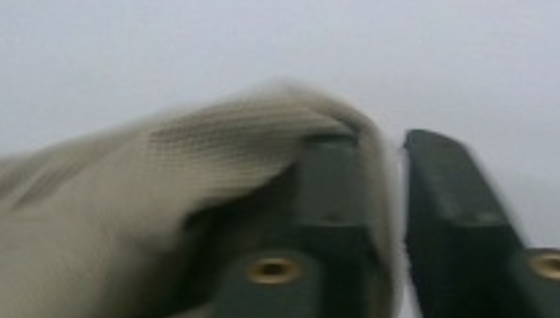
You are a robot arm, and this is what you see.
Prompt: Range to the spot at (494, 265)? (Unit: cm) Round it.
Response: 7 cm

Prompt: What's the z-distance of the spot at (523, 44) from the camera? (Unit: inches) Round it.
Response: 9 in

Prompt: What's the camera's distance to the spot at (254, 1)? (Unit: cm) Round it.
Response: 28 cm

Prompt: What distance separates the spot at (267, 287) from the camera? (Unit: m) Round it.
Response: 0.07 m

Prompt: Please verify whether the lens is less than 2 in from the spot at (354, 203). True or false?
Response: False

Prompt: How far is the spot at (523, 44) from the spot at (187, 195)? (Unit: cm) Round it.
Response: 16 cm

